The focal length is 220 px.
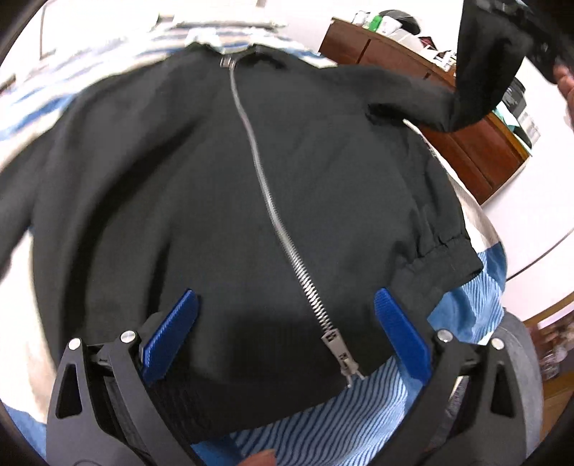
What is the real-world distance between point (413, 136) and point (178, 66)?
16.82 inches

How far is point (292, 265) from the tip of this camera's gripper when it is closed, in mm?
21

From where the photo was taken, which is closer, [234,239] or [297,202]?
[234,239]

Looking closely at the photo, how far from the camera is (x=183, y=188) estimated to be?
163 mm

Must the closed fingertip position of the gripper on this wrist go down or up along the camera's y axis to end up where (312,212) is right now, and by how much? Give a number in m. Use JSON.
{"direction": "up", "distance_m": 0.049}

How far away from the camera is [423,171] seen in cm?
28.6

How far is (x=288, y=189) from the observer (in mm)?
198

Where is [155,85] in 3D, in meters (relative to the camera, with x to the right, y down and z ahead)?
(-0.171, -0.191, 0.204)

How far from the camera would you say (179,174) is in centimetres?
17.1

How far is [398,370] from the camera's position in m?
0.139

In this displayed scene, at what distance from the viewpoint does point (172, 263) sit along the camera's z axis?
0.405ft

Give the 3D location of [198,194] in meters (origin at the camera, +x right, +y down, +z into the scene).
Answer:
(-0.069, -0.028, 0.165)

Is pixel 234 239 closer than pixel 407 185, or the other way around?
pixel 234 239

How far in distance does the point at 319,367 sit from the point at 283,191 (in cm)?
14.6

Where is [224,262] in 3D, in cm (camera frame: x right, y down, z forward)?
(-4.0, 2.1, 13.9)

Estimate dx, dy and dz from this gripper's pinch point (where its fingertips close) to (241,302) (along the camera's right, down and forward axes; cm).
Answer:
(-2.6, 0.9, -0.6)

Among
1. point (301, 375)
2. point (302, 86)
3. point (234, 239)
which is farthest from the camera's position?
point (302, 86)

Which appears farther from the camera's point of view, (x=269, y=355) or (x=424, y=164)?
(x=424, y=164)

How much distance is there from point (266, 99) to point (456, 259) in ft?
1.100

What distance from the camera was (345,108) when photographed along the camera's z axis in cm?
34.1

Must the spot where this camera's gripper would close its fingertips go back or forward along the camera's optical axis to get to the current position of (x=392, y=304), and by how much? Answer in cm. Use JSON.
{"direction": "back", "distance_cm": 3.9}

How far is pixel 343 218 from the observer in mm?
169

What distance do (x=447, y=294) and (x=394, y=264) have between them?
0.123 m

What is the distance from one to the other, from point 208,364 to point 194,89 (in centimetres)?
31.5

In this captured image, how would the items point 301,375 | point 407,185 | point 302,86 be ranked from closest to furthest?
point 301,375 < point 407,185 < point 302,86

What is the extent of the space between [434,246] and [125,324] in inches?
10.47

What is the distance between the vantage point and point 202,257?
0.441 ft
